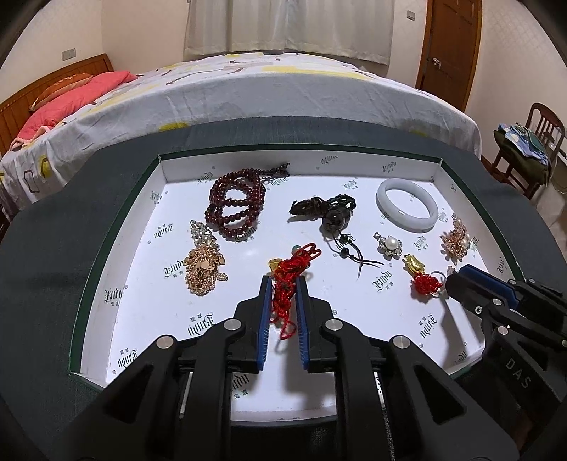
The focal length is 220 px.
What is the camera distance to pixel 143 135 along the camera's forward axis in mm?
383

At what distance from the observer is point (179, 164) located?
0.198 metres

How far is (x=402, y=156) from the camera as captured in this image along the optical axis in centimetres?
20.8

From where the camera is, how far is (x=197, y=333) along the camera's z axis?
11.3cm

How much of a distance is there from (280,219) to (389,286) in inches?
3.90

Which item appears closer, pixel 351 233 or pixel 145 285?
pixel 145 285

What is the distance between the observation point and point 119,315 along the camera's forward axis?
11.2 cm

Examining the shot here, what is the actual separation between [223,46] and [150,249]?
1793 mm

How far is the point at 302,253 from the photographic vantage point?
0.455 feet

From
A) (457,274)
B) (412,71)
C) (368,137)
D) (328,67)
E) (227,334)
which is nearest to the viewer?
(227,334)

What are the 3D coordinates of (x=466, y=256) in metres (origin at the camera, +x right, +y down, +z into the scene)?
(0.173, 0.026, 0.153)

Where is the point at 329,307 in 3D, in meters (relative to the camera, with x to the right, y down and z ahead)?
(0.020, 0.035, 0.090)

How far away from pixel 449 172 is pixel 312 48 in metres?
1.662

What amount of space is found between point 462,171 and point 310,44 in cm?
158.7

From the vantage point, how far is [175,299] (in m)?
0.127

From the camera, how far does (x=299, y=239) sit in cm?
16.4

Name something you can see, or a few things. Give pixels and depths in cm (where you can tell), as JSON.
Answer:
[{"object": "red cord charm", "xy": [294, 262]}, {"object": "white bangle", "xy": [405, 209]}, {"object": "white tray", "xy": [141, 290], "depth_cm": 12.8}, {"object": "pearl flower", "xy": [389, 244], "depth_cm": 15.5}, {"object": "black cord pendant", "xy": [333, 216]}, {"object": "gold coin ornament", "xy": [203, 266], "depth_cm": 13.7}]

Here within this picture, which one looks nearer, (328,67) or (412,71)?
(328,67)
